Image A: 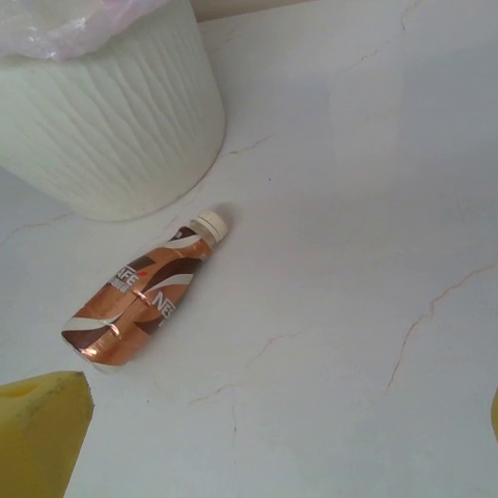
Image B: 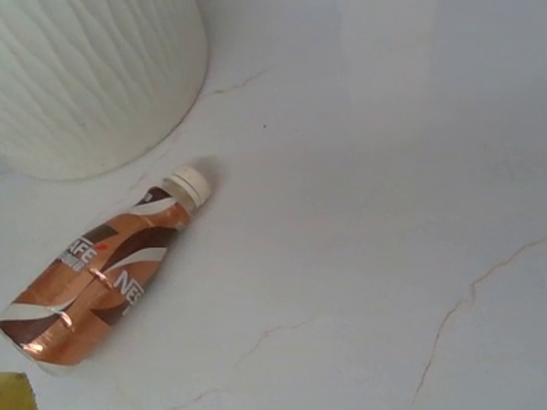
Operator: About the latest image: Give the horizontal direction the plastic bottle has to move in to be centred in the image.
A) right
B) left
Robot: A)
